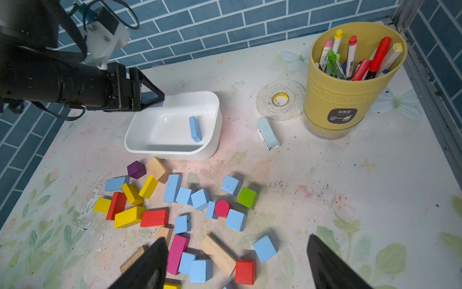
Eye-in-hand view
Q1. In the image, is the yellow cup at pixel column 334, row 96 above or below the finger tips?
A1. In the image, the yellow cup at pixel column 334, row 96 is above the finger tips.

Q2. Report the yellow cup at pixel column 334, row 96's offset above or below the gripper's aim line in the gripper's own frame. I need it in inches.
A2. Go 1.8 inches up.

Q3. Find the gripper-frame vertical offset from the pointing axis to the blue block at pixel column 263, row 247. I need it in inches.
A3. Move 6.6 inches down.

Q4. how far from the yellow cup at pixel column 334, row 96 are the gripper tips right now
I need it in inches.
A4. Estimated at 9.7 inches.

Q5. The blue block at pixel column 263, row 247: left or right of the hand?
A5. Hmm, right.

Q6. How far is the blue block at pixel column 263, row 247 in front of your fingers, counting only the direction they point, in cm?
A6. The blue block at pixel column 263, row 247 is 11.3 centimetres ahead.

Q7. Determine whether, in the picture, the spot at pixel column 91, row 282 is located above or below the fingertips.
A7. In the picture, the spot at pixel column 91, row 282 is below the fingertips.

